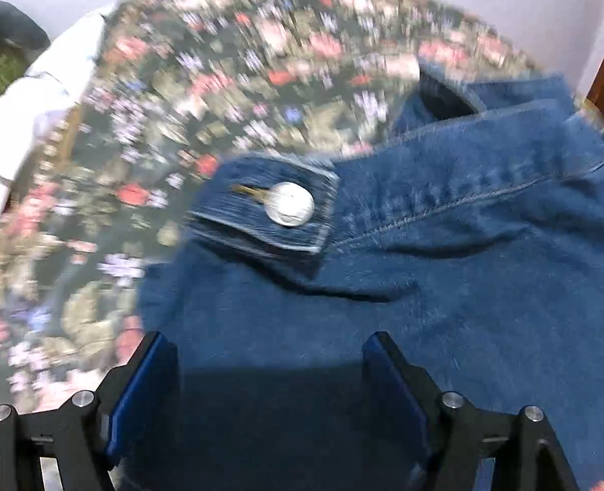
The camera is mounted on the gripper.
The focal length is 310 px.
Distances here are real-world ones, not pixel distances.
<question>need distance the point at (x=502, y=250) to the point at (x=215, y=195)</question>
<answer>approximately 6 inches</answer>
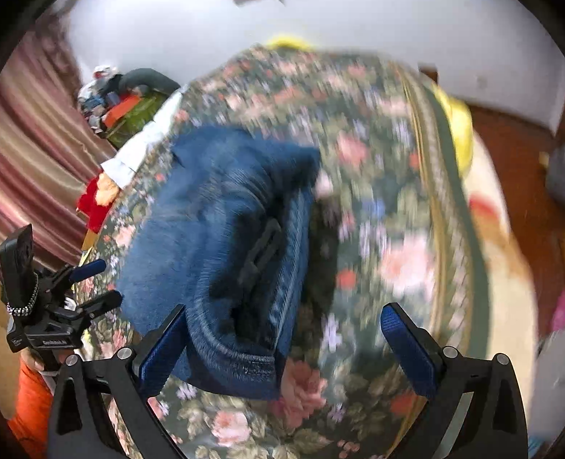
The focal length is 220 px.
<question>need distance the point at (x=184, y=101) to the point at (x=353, y=293)</question>
<answer>approximately 30 inches</answer>
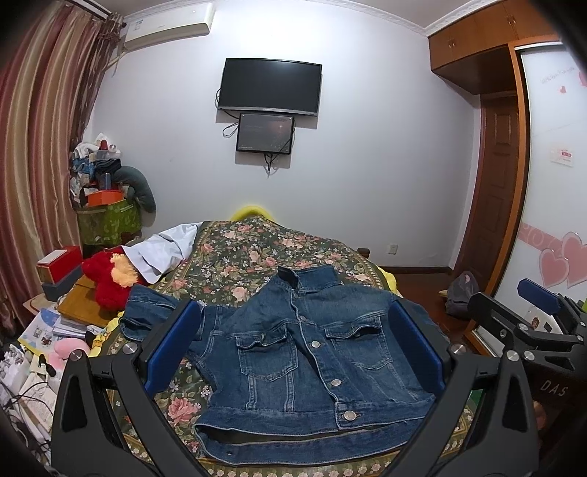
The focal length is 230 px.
<question>need distance the point at (x=257, y=341) to the point at (x=407, y=115)</question>
<answer>approximately 79 inches</answer>
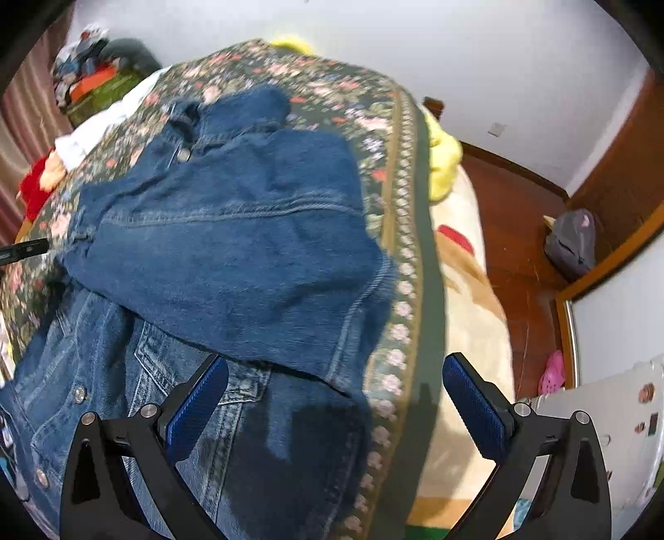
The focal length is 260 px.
<question>need distance the point at (x=356, y=204) to the point at (x=160, y=274)</question>
<answer>approximately 6 inches</answer>
